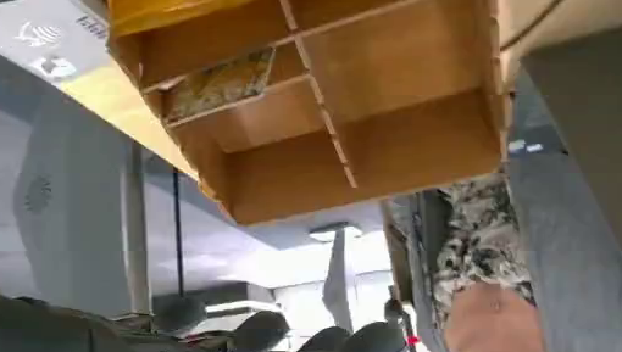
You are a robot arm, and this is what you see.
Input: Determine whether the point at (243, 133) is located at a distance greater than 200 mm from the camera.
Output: Yes.
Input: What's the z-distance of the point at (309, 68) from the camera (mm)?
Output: 299 mm.
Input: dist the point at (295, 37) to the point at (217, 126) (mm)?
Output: 132 mm.
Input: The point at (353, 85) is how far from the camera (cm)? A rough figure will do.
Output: 38 cm.
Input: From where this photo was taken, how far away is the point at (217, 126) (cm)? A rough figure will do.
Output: 39 cm.
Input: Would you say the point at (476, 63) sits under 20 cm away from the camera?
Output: No.
